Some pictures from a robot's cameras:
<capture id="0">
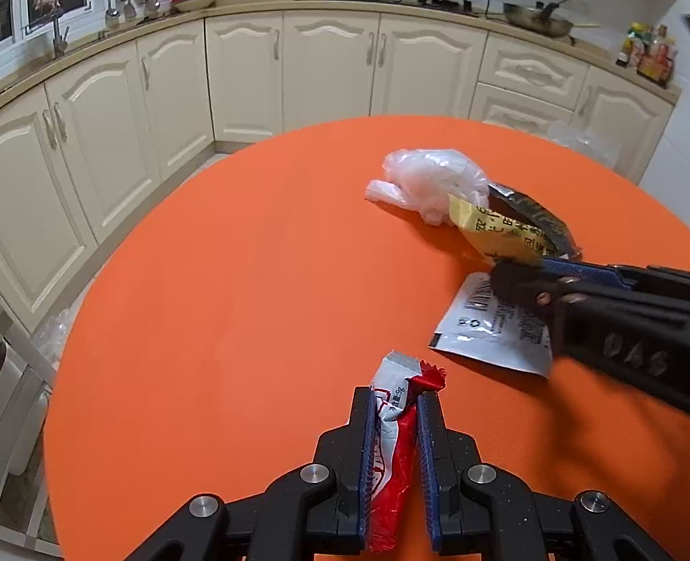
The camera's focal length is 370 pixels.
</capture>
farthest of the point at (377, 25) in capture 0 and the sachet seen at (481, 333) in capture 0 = point at (377, 25) in capture 0
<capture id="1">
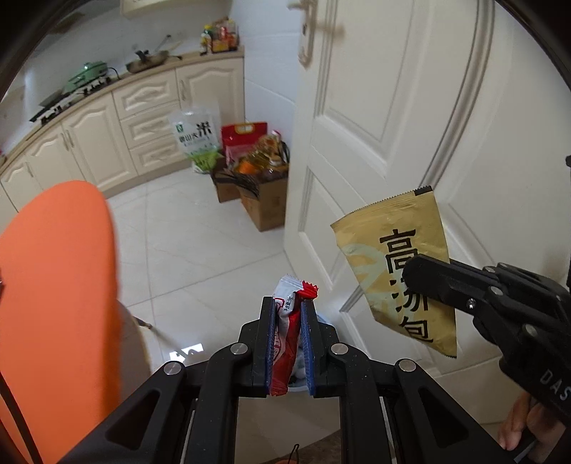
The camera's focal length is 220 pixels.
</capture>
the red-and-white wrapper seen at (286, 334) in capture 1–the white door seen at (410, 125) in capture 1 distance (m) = 0.3
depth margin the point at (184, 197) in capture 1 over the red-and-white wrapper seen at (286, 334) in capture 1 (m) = 1.2
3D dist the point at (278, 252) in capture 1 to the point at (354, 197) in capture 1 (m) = 0.7
